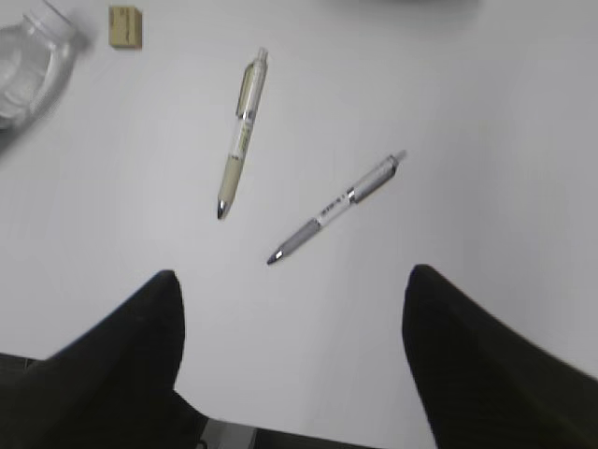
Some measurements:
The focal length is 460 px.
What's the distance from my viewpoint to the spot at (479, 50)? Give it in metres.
Approximately 0.373 meters

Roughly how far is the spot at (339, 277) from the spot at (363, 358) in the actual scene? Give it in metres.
Approximately 0.070 meters

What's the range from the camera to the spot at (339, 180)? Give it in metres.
Approximately 0.374 meters

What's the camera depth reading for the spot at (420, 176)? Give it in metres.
Approximately 0.375 meters

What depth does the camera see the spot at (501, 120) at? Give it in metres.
Approximately 0.375 meters

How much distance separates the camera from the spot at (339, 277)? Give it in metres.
Approximately 0.377 meters

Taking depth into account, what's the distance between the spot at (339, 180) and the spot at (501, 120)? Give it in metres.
Approximately 0.140 meters

